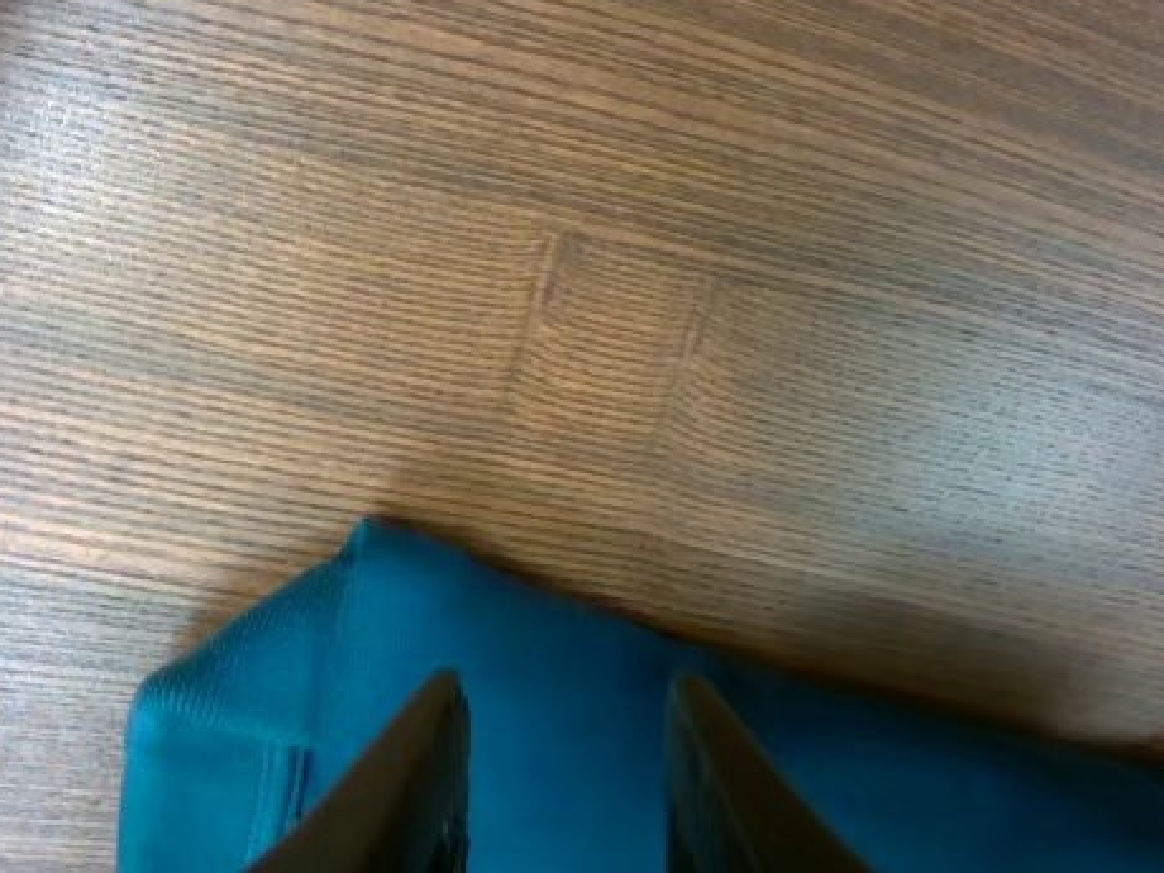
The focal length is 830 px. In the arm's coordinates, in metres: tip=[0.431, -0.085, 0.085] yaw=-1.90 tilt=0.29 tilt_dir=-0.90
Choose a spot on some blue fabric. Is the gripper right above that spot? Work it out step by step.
Blue fabric: pixel (945, 795)
Where the gripper would land: (501, 480)
Offset right in the image: about 0.104 m
Offset up in the image: about -0.074 m
Image right, in the arm's axes = (cos(yaw), sin(yaw)) = (cos(-1.90), sin(-1.90)) = (-0.323, -0.946)
Image up, in the arm's axes = (-sin(yaw), cos(yaw)) = (0.946, -0.323)
Move = offset right * image right + offset up * image up = 0.104 * (-0.323, -0.946) + (-0.074) * (0.946, -0.323) = (-0.104, -0.074) m
Target = tip + move = (0.431, -0.085) + (-0.104, -0.074) = (0.327, -0.159) m
Distance to move = sqrt((-0.104)^2 + (-0.074)^2) = 0.128 m
Lined up (within 0.02 m)? 0.128 >= 0.02, so no
